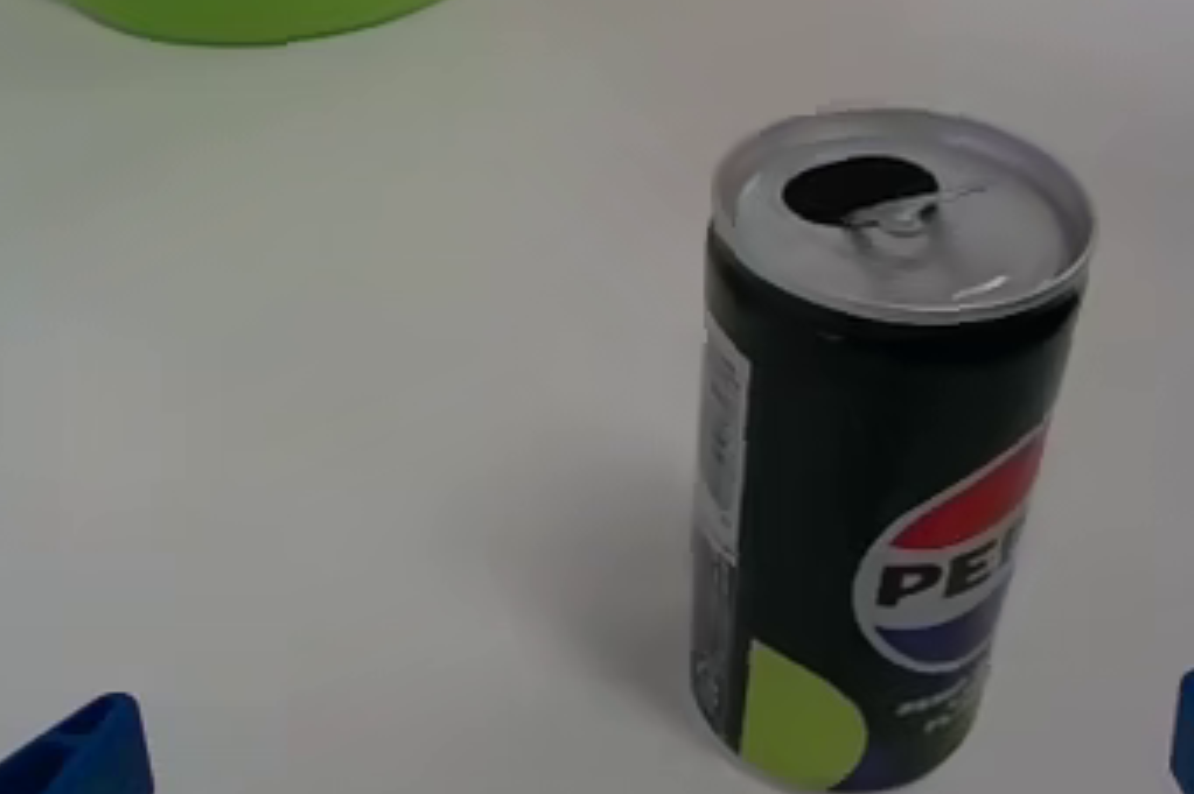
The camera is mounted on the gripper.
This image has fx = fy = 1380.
Prompt: Before the grasp: does the can fit within a 0.09m grip aperture? Reply YES or NO.
Response: YES

Prompt: Tell me the actual length of the can. Reply in plain English.
Response: In real life, the can is about 0.110m long.

